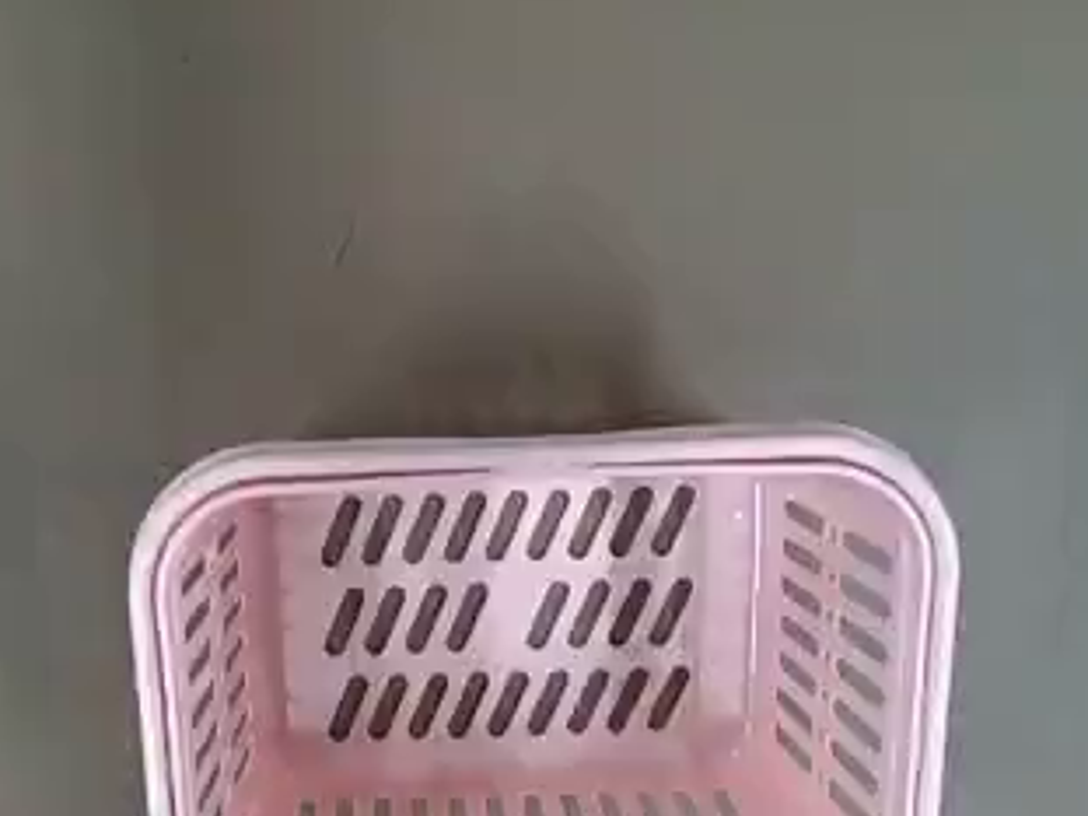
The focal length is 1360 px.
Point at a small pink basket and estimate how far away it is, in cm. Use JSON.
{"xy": [516, 716], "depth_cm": 61.9}
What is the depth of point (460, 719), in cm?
62.0
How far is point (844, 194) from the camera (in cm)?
55.2
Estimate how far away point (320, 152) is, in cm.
55.6
